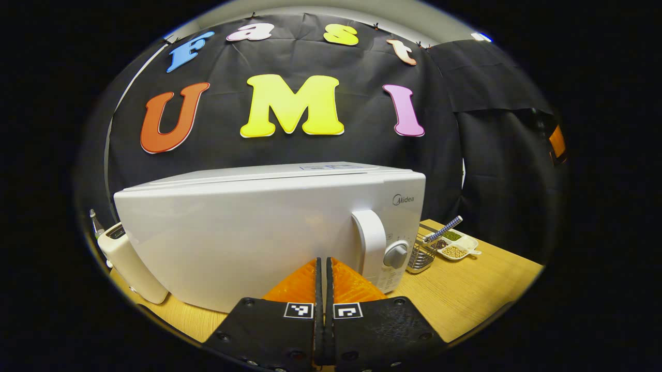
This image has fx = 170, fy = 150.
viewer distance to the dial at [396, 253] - 177 mm
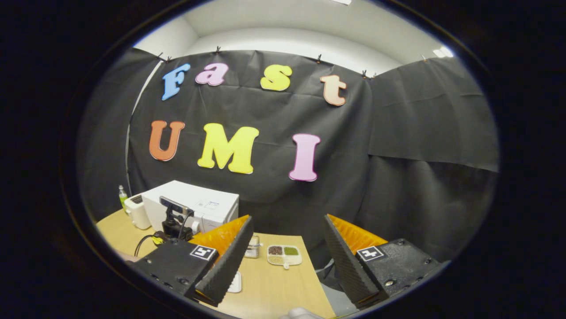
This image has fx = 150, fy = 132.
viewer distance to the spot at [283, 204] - 832 mm
